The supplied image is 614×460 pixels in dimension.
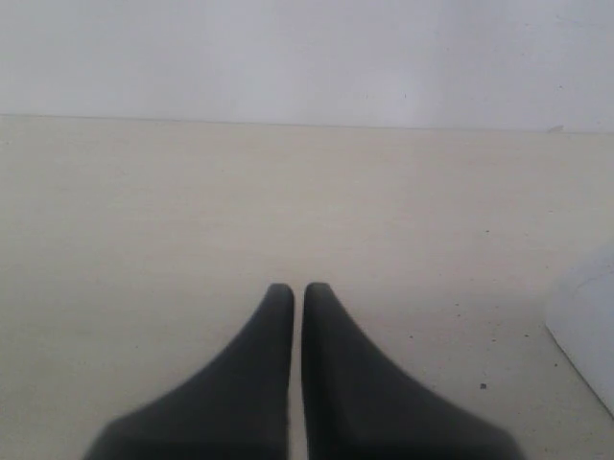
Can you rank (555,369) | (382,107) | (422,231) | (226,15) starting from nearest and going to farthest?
(555,369) < (422,231) < (226,15) < (382,107)

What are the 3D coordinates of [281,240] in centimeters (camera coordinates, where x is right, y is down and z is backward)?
(-2.3, 3.1, -46.2)

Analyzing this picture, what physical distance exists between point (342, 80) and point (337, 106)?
0.133 ft

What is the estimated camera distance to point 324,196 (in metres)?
0.532

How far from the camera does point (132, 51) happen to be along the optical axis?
622 millimetres

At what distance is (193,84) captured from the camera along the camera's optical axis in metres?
0.652

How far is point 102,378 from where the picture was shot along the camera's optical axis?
12.73 inches

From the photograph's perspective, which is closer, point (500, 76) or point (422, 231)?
point (422, 231)

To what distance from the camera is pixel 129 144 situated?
2.052ft

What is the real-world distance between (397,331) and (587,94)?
0.531 meters

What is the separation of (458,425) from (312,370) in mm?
38

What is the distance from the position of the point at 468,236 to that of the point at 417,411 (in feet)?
1.457

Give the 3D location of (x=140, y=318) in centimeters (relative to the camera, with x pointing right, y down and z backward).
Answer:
(-12.8, 8.5, -36.9)

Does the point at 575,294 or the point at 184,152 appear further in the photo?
the point at 184,152

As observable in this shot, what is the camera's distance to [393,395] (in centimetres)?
6.7

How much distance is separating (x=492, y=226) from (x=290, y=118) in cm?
32.7

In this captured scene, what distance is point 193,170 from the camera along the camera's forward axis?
572mm

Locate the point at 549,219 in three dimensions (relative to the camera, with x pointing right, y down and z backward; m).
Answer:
(0.262, 0.012, -0.511)

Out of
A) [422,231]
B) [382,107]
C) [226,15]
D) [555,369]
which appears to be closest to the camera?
[555,369]

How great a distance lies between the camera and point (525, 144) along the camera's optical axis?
68.0 cm

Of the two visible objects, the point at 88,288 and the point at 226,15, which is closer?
the point at 88,288

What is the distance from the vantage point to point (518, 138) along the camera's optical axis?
699 mm

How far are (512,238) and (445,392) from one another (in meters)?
0.217
